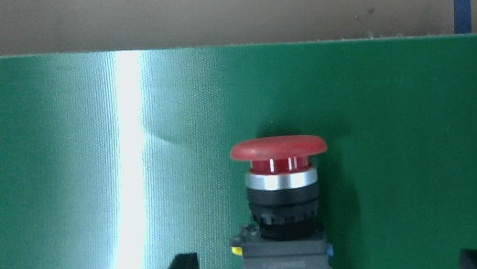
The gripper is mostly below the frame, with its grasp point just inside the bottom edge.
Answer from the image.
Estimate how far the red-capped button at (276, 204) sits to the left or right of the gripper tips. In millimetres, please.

My estimate is 19 mm to the left.

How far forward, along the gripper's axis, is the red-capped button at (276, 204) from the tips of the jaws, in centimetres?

Looks like 1.6 cm.

